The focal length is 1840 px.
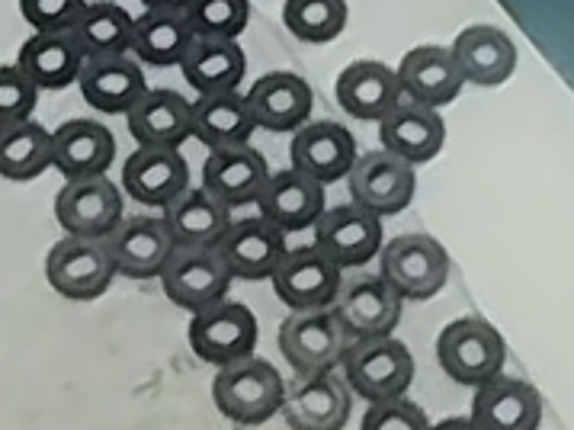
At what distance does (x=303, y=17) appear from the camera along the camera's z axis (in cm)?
31.2

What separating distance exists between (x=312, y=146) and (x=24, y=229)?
1.93 inches

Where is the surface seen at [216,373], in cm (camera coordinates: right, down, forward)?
(-1.1, 2.5, 28.7)

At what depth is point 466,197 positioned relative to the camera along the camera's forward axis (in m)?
0.301

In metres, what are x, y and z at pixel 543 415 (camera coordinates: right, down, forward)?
(0.040, 0.031, 0.289)

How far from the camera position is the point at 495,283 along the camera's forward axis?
296 mm

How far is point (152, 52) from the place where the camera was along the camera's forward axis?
1.012ft

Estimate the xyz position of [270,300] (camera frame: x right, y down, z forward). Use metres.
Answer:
(-0.003, 0.013, 0.292)

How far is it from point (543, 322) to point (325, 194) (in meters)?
0.040

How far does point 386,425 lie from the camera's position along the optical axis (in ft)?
0.937

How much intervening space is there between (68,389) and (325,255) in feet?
0.150

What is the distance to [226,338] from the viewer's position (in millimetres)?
289

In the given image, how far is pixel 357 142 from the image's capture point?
30.3cm

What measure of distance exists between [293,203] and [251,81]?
0.023 meters

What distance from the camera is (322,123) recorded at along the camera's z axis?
0.998 ft

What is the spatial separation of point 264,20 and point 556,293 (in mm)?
67

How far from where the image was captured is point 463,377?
29.0cm

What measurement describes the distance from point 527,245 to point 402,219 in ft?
0.068
